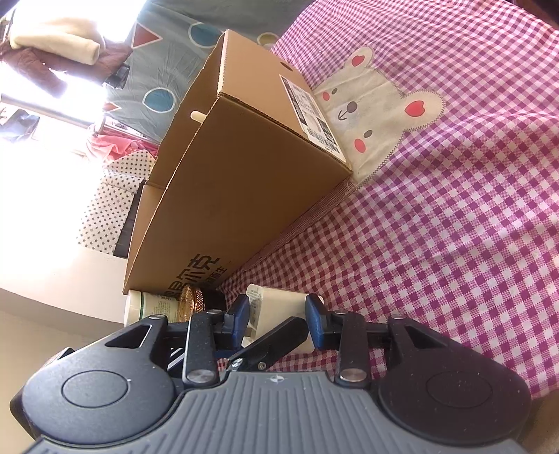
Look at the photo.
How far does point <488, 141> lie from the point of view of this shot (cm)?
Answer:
9.5
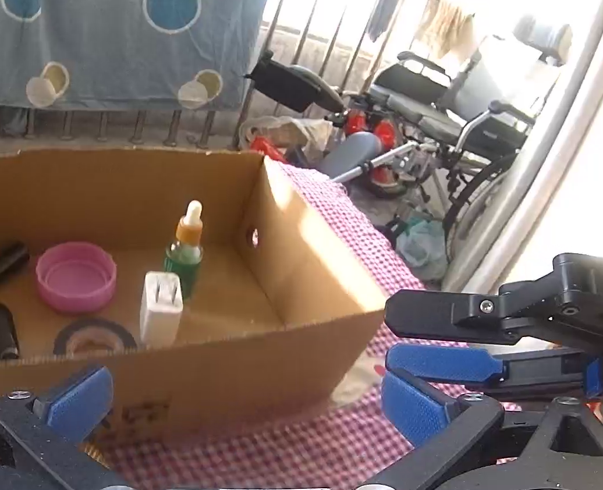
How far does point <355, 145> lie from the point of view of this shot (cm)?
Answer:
120.5
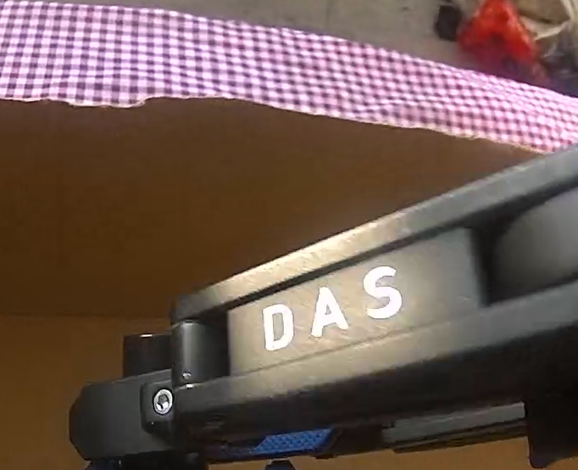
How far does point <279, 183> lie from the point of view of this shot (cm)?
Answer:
19.5
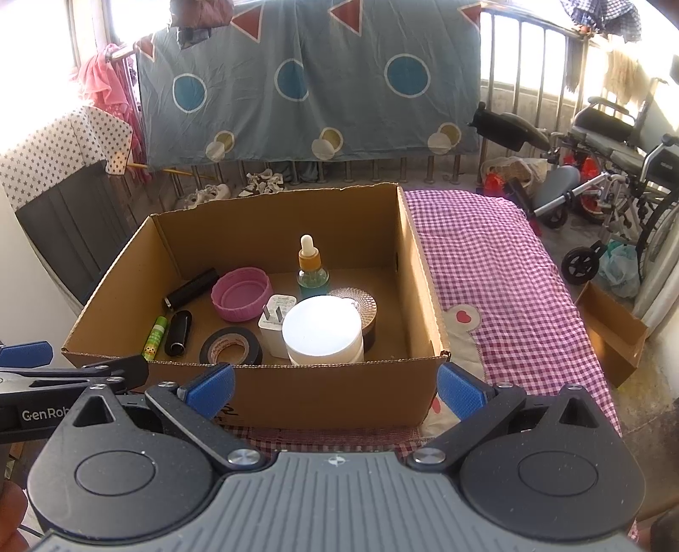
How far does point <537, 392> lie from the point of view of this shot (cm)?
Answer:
24.2
